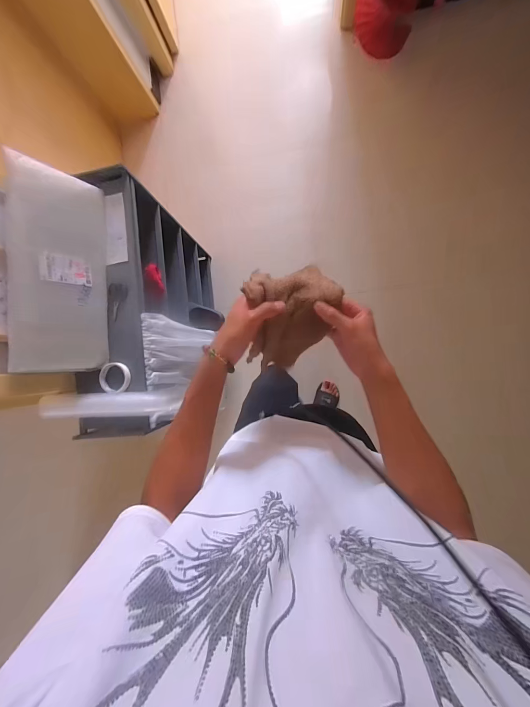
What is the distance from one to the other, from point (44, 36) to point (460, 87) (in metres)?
2.068

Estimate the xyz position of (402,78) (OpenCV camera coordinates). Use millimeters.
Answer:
(800, -1602, 1708)

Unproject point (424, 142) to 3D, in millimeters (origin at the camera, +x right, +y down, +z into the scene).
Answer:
(1027, -1357, 1883)

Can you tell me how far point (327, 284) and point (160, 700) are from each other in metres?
0.479

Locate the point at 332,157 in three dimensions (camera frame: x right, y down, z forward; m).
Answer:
(0.491, -1.435, 2.146)

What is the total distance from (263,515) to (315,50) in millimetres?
2500

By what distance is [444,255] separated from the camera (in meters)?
1.974

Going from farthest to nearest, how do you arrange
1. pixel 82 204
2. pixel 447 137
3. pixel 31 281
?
pixel 447 137, pixel 82 204, pixel 31 281

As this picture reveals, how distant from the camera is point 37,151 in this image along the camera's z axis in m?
1.260

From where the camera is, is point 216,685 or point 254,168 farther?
point 254,168

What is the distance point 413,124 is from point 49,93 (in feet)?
6.502

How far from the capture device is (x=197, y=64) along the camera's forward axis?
1.782 meters

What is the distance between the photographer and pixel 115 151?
1678 mm

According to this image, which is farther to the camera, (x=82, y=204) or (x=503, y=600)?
(x=82, y=204)

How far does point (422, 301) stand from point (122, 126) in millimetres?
2178

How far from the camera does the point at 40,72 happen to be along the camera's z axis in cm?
127.3

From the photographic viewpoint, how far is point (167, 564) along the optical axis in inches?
10.43

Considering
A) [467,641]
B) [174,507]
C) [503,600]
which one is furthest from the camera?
[174,507]

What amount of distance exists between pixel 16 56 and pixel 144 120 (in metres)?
0.630

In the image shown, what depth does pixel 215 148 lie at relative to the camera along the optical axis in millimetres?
1933

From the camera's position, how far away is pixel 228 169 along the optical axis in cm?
201.5

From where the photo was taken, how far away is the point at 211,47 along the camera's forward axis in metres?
1.781

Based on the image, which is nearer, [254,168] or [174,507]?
[174,507]
